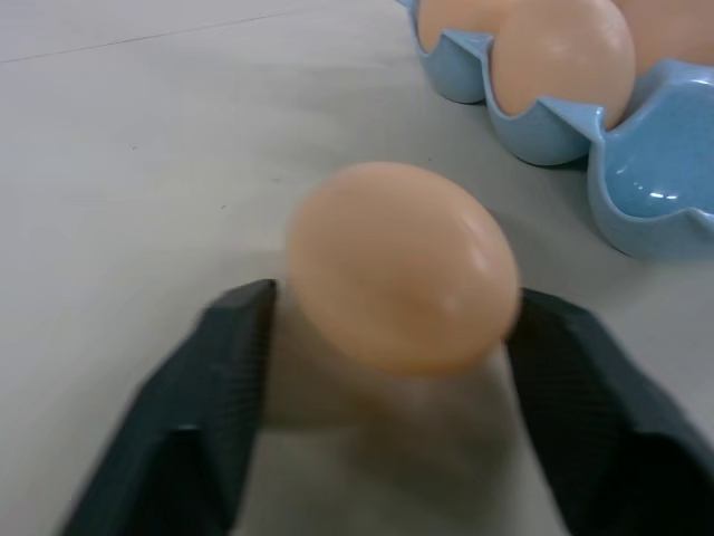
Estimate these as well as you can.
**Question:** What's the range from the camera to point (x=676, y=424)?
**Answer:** around 61 millimetres

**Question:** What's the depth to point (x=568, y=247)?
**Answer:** around 120 millimetres

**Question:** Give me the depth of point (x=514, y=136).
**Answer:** around 137 millimetres

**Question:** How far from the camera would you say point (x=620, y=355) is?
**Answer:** around 69 millimetres

